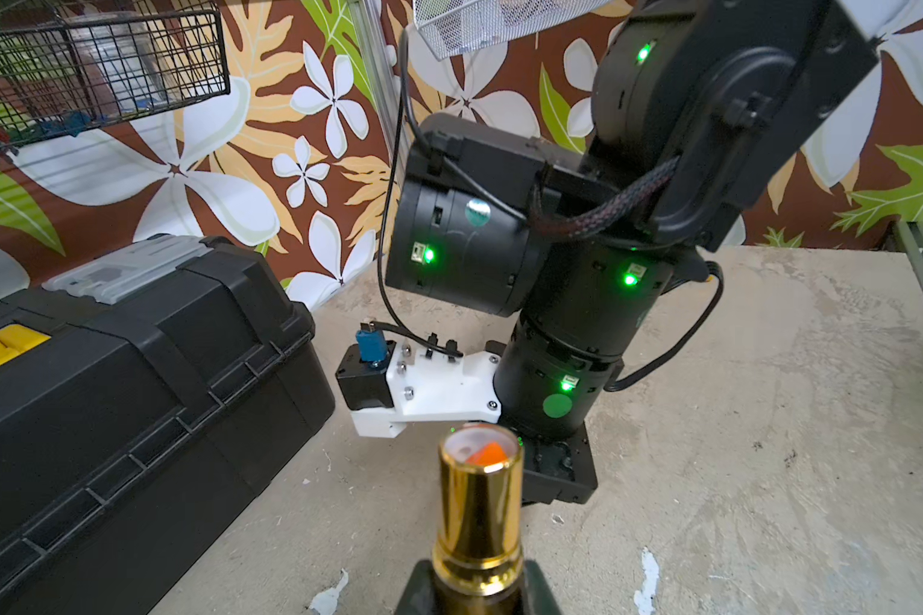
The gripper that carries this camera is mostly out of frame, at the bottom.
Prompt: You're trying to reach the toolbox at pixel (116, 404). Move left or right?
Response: left

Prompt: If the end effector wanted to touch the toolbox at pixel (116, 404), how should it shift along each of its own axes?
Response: 0.233 metres to the left, 0.056 metres down, 0.156 metres forward

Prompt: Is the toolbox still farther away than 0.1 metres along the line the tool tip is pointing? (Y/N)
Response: Y

